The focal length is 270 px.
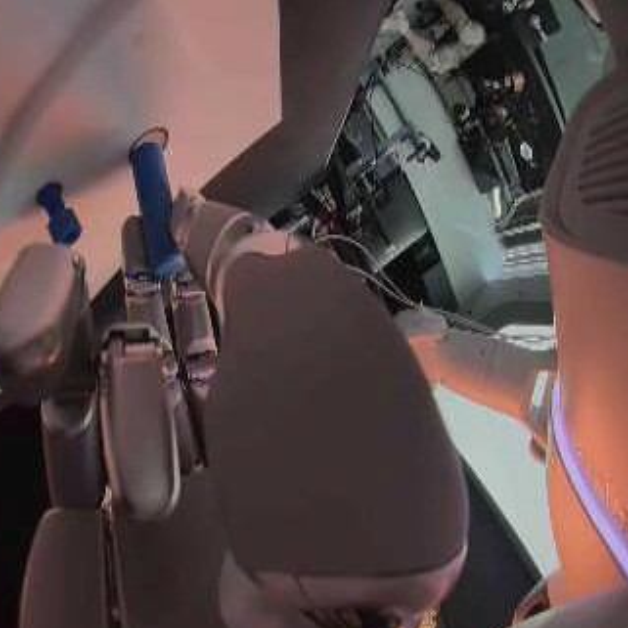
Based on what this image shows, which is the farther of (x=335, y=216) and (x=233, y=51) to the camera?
(x=335, y=216)

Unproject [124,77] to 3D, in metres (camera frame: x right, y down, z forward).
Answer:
(-0.060, -0.067, 0.059)

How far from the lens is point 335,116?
0.289 meters

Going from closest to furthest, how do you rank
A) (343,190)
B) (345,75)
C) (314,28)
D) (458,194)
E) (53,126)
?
(53,126) < (314,28) < (345,75) < (343,190) < (458,194)

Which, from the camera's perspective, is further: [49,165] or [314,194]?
[314,194]

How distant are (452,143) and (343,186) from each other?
265.1 cm

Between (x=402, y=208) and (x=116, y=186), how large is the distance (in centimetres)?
141.5

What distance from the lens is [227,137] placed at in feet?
0.522

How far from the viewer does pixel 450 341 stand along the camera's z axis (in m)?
0.446

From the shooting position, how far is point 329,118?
28.1 centimetres

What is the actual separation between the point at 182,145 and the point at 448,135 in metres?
3.056

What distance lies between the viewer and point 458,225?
272.2cm

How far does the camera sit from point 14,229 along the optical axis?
0.193 ft

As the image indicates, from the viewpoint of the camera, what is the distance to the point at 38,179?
0.180 feet

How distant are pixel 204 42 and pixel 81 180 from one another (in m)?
0.072

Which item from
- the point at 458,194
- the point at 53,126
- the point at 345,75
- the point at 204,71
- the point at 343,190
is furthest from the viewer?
the point at 458,194

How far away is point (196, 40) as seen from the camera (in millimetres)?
74

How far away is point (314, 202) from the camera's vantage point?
58.3 centimetres

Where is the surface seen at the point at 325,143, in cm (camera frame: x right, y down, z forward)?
(2.5, -20.2, 36.9)

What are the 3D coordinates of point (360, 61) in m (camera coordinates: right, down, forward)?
(0.052, -0.178, 0.198)

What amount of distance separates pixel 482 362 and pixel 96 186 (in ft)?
1.619

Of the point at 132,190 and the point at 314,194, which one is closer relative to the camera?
the point at 132,190

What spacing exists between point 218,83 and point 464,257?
10.793ft
